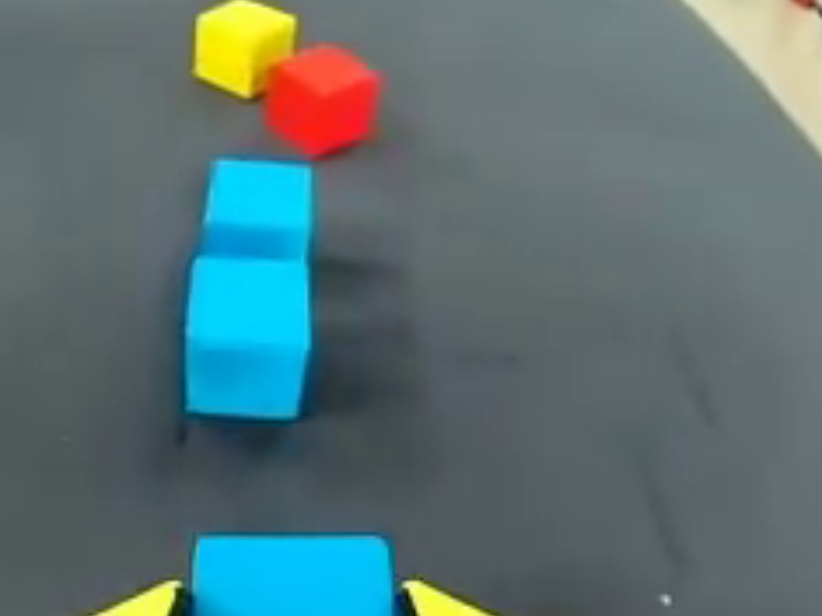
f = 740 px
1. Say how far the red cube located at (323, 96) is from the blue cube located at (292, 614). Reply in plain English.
Somewhere around 20.4 cm.
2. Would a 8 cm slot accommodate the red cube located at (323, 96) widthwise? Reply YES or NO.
YES
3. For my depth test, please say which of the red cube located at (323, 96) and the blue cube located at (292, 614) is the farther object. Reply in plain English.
The red cube, I'd say.
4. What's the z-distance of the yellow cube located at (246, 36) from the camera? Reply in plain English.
About 28.5 cm.
